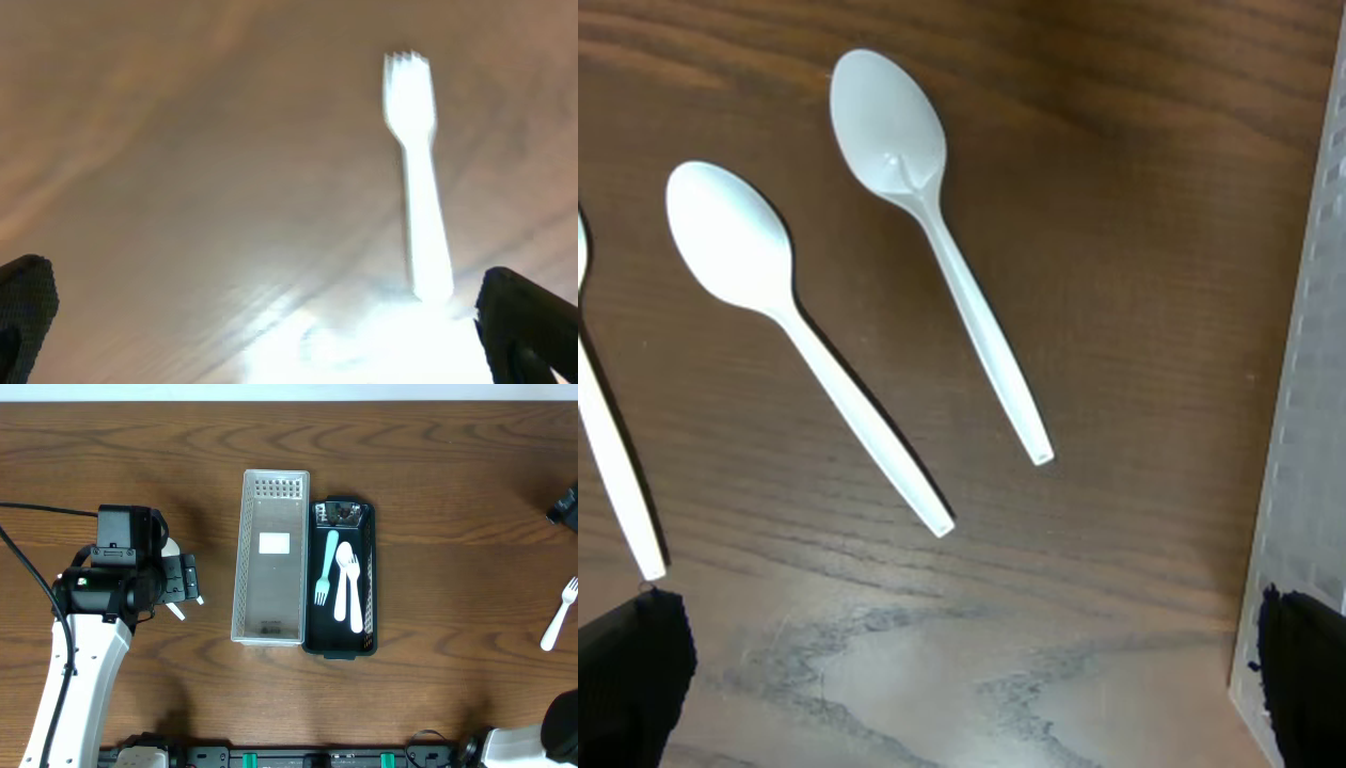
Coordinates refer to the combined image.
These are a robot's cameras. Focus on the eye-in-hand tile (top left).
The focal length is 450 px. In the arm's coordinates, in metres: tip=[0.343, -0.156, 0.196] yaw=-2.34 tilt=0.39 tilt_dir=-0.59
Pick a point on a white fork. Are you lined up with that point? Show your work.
White fork: at (420, 182)
Where the gripper would land: (285, 170)
Gap right in the picture ≈ 0.087 m
Gap up in the picture ≈ -0.006 m
Picture right, in the arm's axes = (cos(yaw), sin(yaw)) = (cos(-2.34), sin(-2.34)) = (-0.696, -0.718)
Picture up, in the arm's axes = (-sin(yaw), cos(yaw)) = (0.718, -0.696)
Move = gap right × picture right + gap up × picture up = 0.087 × (-0.696, -0.718) + (-0.006) × (0.718, -0.696) = (-0.065, -0.058) m
New position = tip + move = (0.343, -0.156) + (-0.065, -0.058) = (0.278, -0.214) m
Distance to move = √((-0.065)² + (-0.058)²) = 0.087 m
Lined up (within 0.02 m)? 0.087 ≥ 0.02, so no
